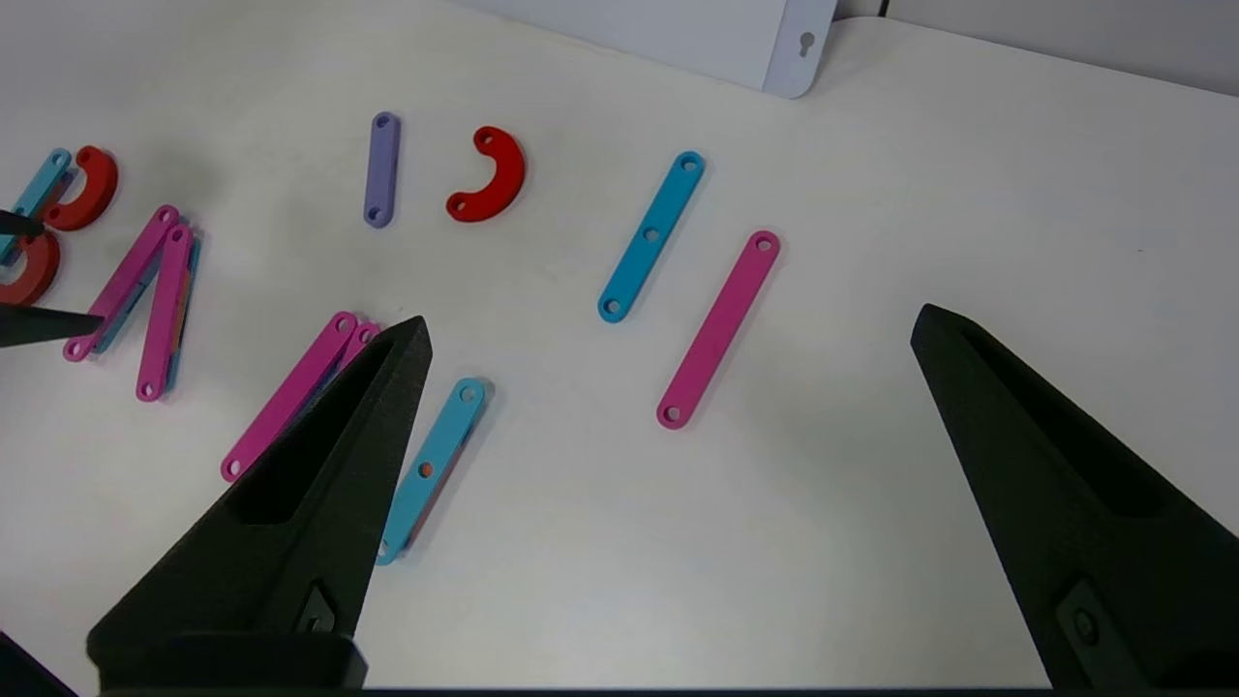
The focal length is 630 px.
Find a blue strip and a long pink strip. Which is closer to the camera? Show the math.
Blue strip: pixel (621, 291), depth ≈ 37.8 cm
Long pink strip: pixel (139, 257), depth ≈ 45.8 cm
Comparison: 37.8 < 45.8
Answer: blue strip
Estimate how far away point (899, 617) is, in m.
0.312
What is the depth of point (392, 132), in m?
0.443
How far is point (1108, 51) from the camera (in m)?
0.355
